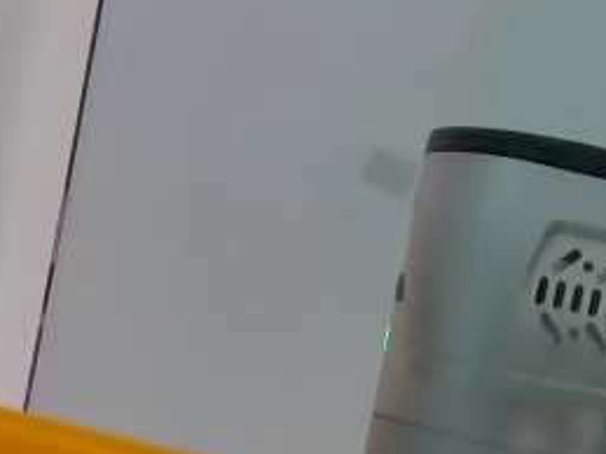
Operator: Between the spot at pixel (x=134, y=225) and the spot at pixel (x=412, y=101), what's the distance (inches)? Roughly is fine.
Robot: 7 in
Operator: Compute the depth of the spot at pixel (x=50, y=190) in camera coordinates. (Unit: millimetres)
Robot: 868 mm
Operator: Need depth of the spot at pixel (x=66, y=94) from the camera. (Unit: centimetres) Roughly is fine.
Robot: 87 cm
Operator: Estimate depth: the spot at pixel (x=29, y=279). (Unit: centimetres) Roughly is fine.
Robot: 86 cm
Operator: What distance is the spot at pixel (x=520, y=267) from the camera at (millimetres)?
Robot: 303 mm
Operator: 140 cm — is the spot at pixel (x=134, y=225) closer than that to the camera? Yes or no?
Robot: yes
